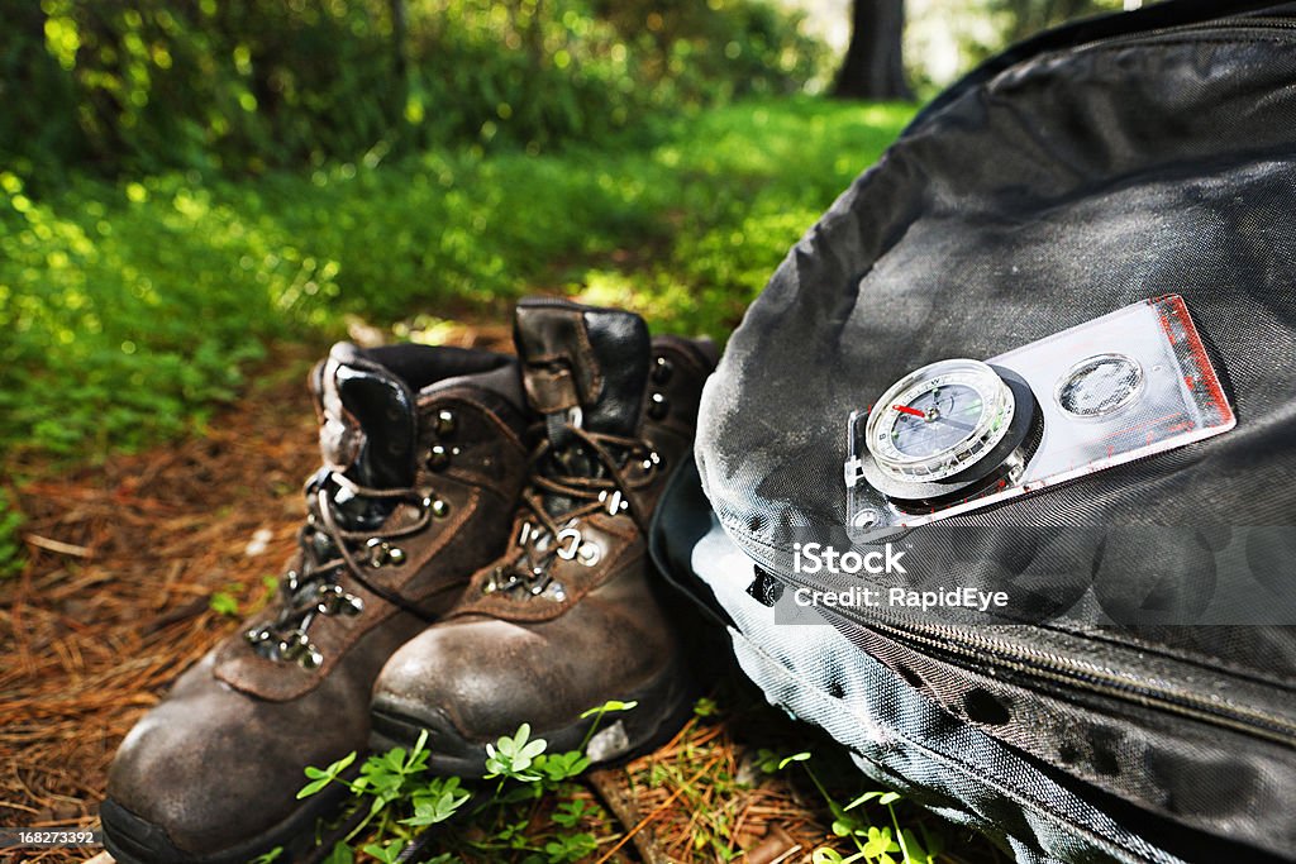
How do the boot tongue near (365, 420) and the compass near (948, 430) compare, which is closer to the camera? The compass, it seems.
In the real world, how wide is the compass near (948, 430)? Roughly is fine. 0.06 meters
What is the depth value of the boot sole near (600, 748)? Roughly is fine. About 0.45 meters from the camera.
